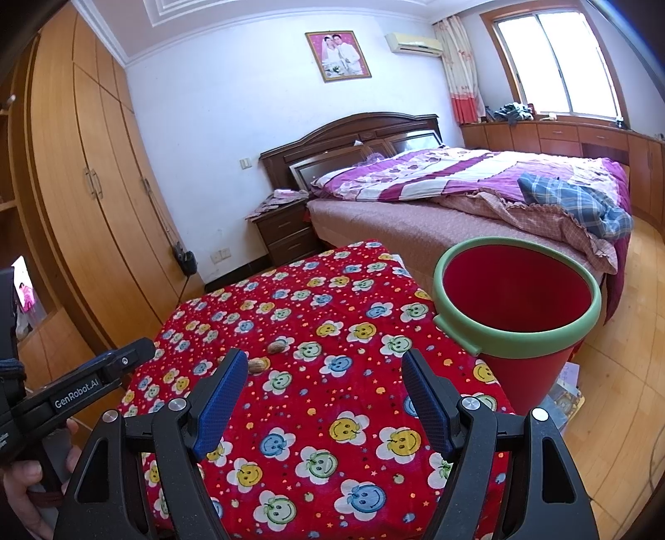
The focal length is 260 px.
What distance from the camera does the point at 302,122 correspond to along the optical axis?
2001mm

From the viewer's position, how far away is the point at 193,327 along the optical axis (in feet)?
1.642

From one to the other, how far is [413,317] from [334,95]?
2520 millimetres

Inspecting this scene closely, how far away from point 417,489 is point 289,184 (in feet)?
7.473

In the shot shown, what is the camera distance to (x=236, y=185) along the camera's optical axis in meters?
1.990

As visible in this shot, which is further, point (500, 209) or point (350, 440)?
point (500, 209)

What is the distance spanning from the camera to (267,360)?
0.332 metres

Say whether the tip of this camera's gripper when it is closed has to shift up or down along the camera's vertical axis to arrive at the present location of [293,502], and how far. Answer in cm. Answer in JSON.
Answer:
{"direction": "down", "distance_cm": 14.5}

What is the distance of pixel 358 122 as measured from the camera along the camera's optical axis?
214.1 centimetres

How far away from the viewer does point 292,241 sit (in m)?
1.972

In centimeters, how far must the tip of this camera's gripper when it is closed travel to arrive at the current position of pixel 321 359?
18.4

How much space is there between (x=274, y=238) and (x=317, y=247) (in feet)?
1.153

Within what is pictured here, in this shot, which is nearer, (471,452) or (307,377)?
(471,452)

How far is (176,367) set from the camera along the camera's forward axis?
382 mm

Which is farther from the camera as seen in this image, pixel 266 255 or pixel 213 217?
pixel 266 255

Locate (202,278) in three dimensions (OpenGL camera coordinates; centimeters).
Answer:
(-112.9, 4.9, -213.2)

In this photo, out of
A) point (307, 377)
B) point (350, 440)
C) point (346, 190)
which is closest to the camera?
point (350, 440)

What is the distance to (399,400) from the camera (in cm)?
21.6

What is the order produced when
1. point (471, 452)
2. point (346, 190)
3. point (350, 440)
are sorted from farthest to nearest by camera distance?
1. point (346, 190)
2. point (350, 440)
3. point (471, 452)

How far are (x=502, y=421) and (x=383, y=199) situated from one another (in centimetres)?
135.4

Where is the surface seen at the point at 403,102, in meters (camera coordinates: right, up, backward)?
(0.857, 2.032, -2.254)

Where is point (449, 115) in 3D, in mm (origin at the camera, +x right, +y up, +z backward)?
(1583, 2178, -2507)

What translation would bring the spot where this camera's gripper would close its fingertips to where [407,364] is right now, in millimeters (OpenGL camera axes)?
(34, 1, 24)

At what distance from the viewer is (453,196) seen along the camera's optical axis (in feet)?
2.878

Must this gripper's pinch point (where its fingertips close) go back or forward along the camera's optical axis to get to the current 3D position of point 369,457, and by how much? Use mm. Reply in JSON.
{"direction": "forward", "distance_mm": 49}

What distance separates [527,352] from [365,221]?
3.523 ft

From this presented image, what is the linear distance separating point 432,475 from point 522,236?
26.47 inches
